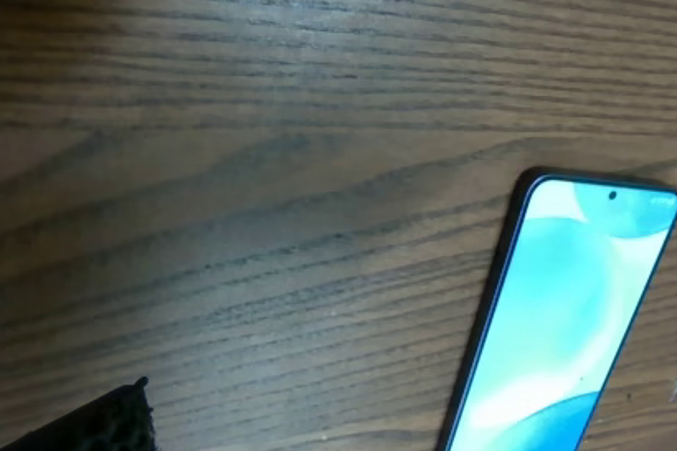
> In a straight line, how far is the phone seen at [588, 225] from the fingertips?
The fingertips are 5.2 in from the phone seen at [588, 225].
